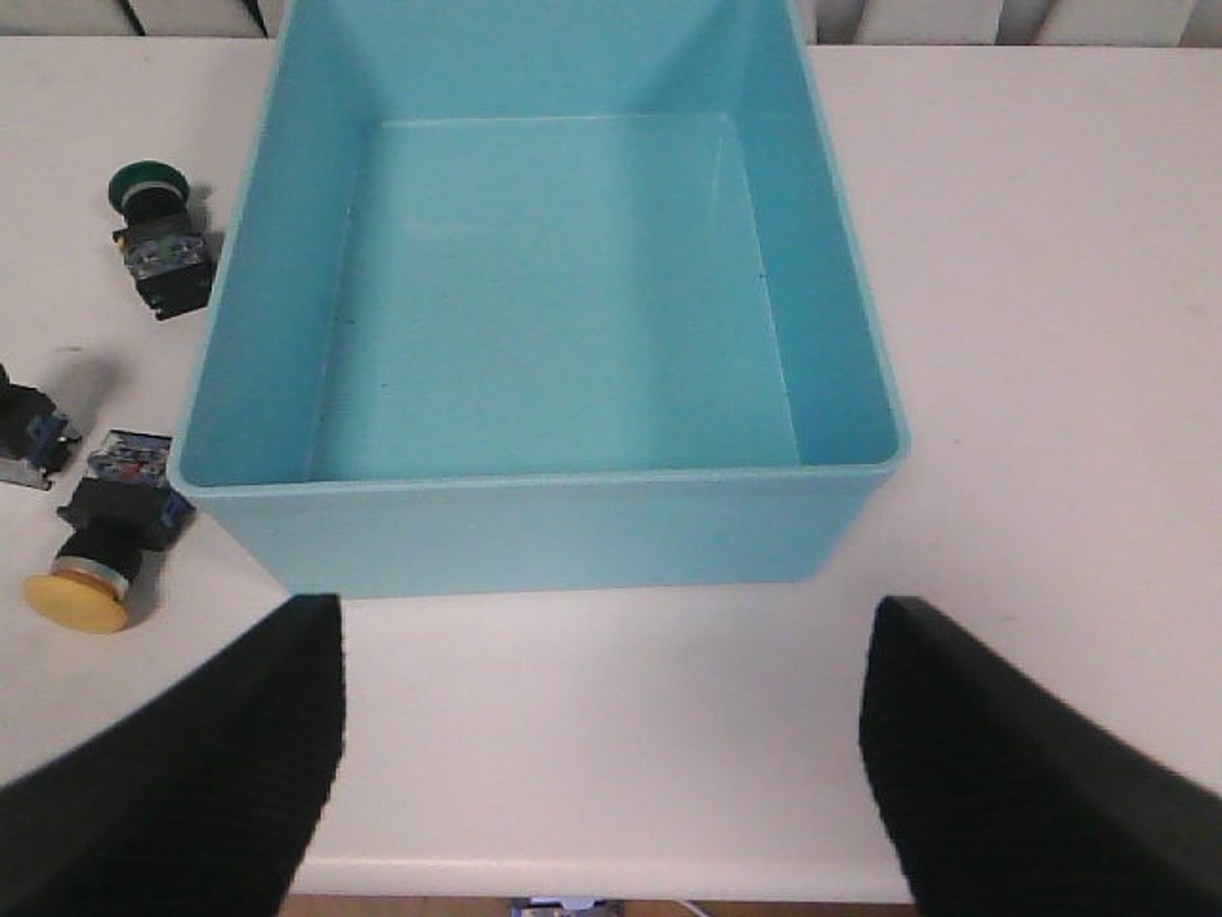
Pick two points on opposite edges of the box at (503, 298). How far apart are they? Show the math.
True size ≈ 23.5 cm
Edge pixels: (214, 298), (867, 298)
Size in the image = 867 − 214 = 653 px
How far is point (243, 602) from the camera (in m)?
0.389
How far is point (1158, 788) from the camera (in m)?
0.075
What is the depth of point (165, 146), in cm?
54.1
